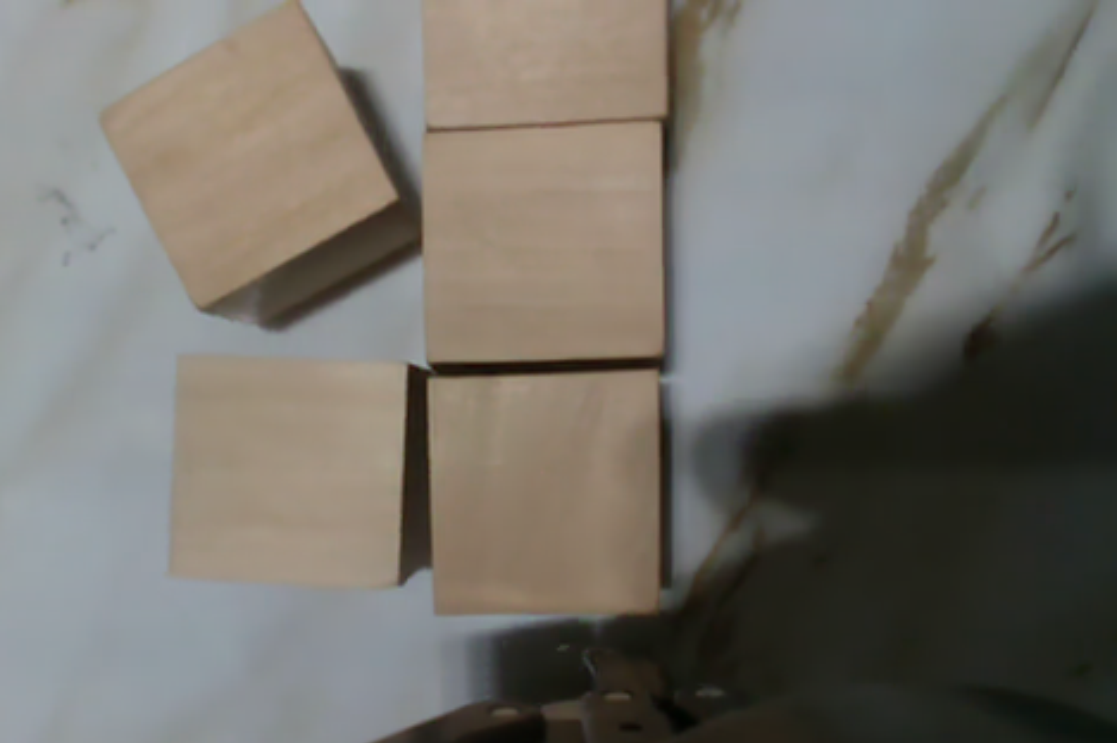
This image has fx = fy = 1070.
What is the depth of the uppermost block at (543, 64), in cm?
22.0
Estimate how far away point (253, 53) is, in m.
0.228
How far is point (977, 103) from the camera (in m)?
0.257
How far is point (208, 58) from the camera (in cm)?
22.9
